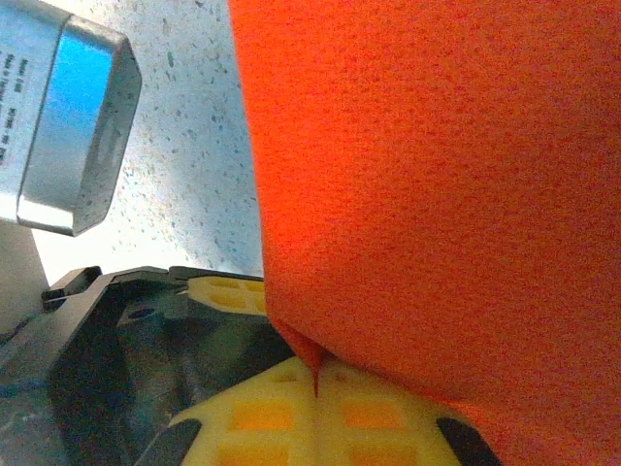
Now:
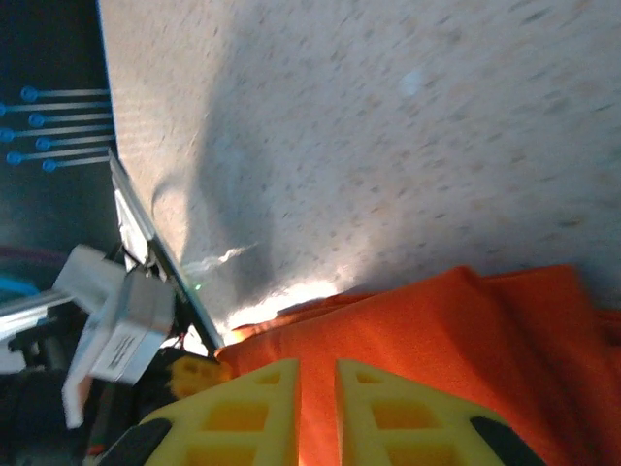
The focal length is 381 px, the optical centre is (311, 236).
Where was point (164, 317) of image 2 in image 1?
moved
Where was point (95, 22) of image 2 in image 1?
out of view
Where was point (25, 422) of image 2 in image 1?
out of view
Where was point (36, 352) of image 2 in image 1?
out of view
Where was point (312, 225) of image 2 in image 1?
hidden
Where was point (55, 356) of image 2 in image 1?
out of view
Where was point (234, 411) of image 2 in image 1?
on the gripper
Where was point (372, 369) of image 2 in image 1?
on the gripper
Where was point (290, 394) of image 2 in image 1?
on the gripper
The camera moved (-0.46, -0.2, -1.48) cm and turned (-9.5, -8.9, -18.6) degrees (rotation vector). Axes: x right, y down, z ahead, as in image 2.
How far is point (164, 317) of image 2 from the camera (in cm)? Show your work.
Match in image 1: it moved, so can't triangulate
Depth ≈ 18.1 cm
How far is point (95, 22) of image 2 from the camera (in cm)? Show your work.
Match in image 1: out of view, so can't triangulate
Depth ≈ 50.5 cm
